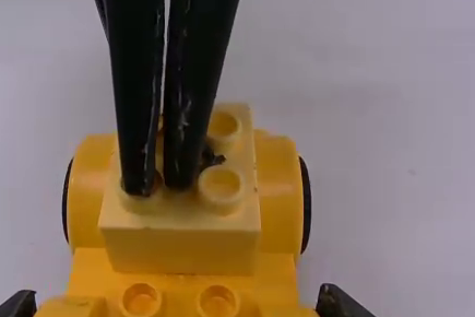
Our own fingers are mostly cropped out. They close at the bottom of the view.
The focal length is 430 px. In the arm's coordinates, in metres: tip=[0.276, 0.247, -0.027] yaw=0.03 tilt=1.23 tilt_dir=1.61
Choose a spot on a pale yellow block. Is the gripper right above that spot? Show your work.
Pale yellow block: at (181, 241)
Going straight down, the gripper lands at: (178, 313)
Error right in the picture ≈ 0.002 m
Error up in the picture ≈ 0.006 m
Picture right, in the arm's axes = (cos(yaw), sin(yaw)) = (cos(0.03), sin(0.03)) = (1.000, 0.030)
Picture up, in the arm's axes = (-sin(yaw), cos(yaw)) = (-0.030, 1.000)
Move = error right × picture right + error up × picture up = 0.002 × (1.000, 0.030) + 0.006 × (-0.030, 1.000) = (0.002, 0.006) m
Target = tip + move = (0.276, 0.247) + (0.002, 0.006) = (0.278, 0.253) m
Length of the move = √(0.002² + 0.006²) = 0.006 m
Lined up (within 0.02 m)? 0.006 < 0.02, so yes
